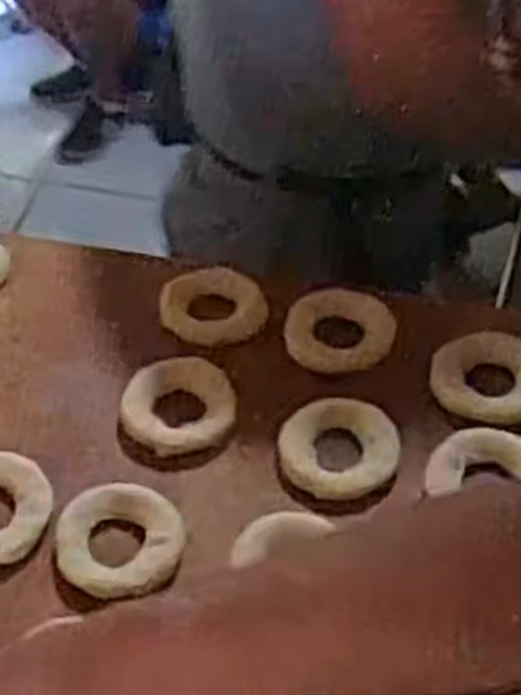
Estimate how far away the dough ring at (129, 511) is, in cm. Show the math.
Edge pixels: (54, 540), (186, 540)
Physical size ~ 7.9 cm
Size in pixels = 186 - 54 = 132 px
Focal length ~ 1080 px
Distance = focal length * physical size / size in pixels = 1080 * 7.9 / 132 = 64.6 cm
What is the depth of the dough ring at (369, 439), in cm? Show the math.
Edge pixels: (276, 449), (401, 449)
Physical size ~ 8.1 cm
Size in pixels = 401 - 276 = 125 px
Distance = focal length * physical size / size in pixels = 1080 * 8.1 / 125 = 70.0 cm
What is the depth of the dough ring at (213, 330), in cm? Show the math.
Edge pixels: (158, 307), (268, 307)
Physical size ~ 8.1 cm
Size in pixels = 268 - 158 = 110 px
Distance = focal length * physical size / size in pixels = 1080 * 8.1 / 110 = 79.5 cm
